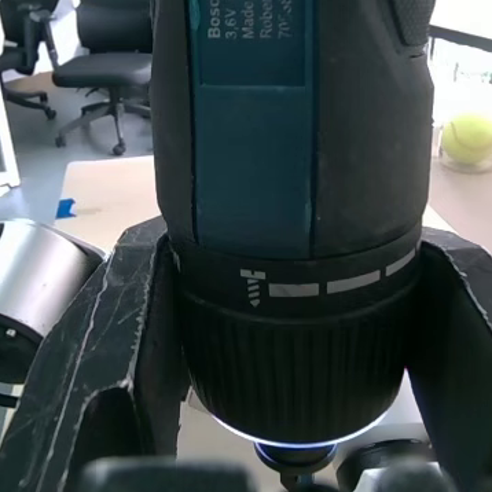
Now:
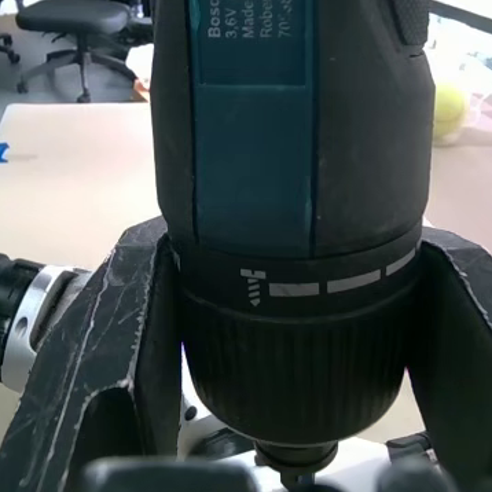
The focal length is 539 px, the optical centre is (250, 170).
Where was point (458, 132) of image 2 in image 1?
[491, 159]
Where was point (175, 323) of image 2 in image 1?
on the gripper
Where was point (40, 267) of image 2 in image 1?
hidden
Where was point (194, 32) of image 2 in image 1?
on the gripper
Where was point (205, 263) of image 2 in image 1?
on the gripper
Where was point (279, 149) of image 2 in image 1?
moved
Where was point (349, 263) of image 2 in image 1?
on the gripper
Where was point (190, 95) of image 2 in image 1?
on the gripper
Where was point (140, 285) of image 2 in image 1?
on the gripper
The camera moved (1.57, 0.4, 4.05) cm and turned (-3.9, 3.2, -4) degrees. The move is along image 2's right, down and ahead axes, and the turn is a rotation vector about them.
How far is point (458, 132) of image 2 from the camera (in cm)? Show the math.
Match in image 1: (491, 159)
Lens distortion: small
With the camera's turn undone = (491, 159) rotated by (3.9, -3.2, 4) degrees = (458, 138)
Parallax in y = 138 - 132 = 6 px, too small to triangulate
Depth ≈ 62.5 cm
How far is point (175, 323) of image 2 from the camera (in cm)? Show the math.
Match in image 1: it moves with the camera, so can't triangulate
Depth ≈ 8.2 cm
